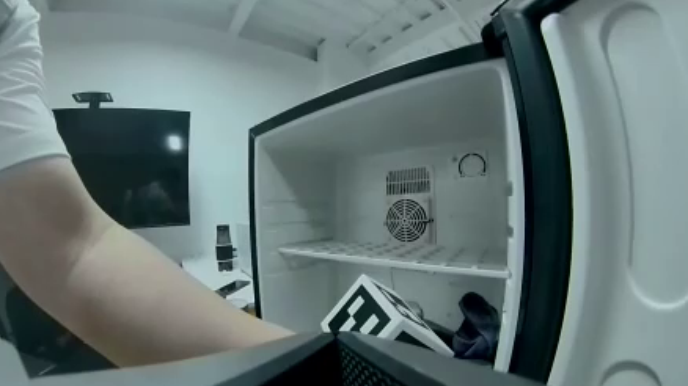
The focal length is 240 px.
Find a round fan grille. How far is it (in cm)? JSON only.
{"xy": [407, 220], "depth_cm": 43.1}
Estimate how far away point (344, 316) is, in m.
0.194
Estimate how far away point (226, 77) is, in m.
1.755
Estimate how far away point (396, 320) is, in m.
0.157
